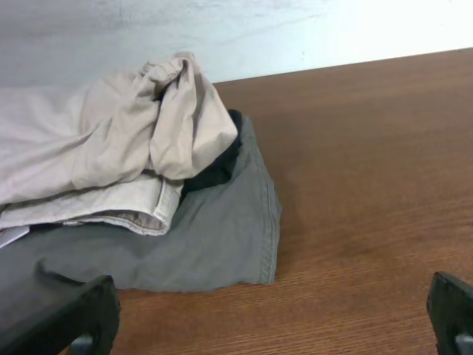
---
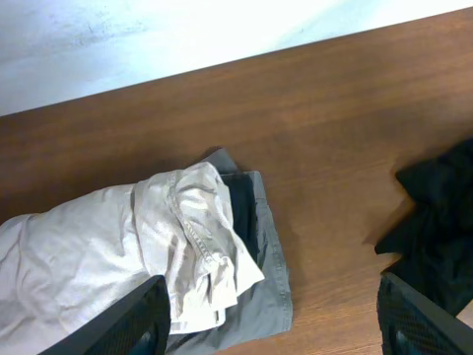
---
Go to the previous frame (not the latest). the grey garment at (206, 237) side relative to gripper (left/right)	left
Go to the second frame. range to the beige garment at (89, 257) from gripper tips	353 mm
